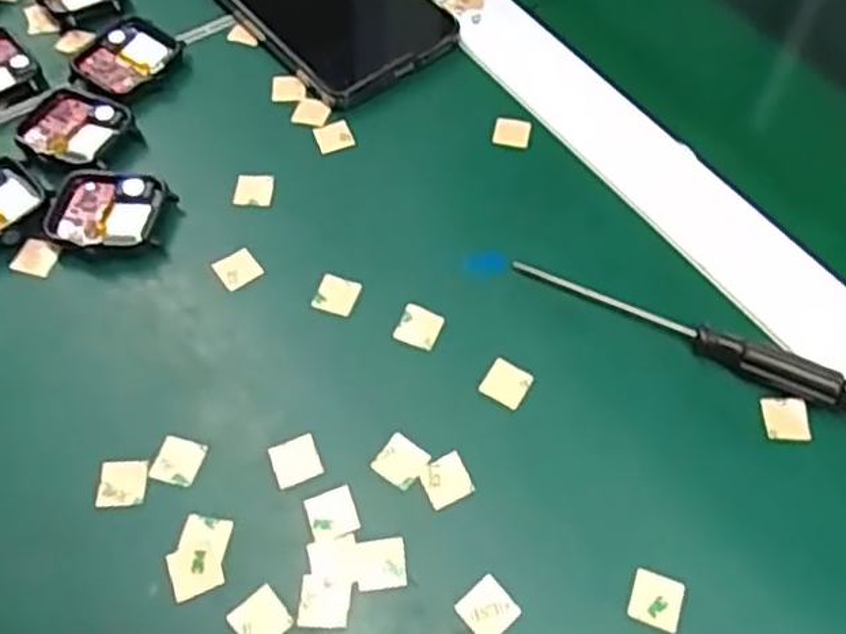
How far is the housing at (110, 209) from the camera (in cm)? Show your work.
Opposite edges: (58, 189), (177, 201)
Actual span ~ 4.9 cm
Apparent span = sqrt((177 - 58)**2 + (201 - 189)**2) = 120 px
Focal length ~ 860 px
Distance from the camera = focal length * actual span / apparent span = 860 * 4.9 / 120 = 35.1 cm
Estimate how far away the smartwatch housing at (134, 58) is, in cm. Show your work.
Opposite edges: (93, 91), (158, 26)
Actual span ~ 4.3 cm
Apparent span = sqrt((158 - 93)**2 + (91 - 26)**2) = 92 px
Distance from the camera = focal length * actual span / apparent span = 860 * 4.3 / 92 = 40.2 cm
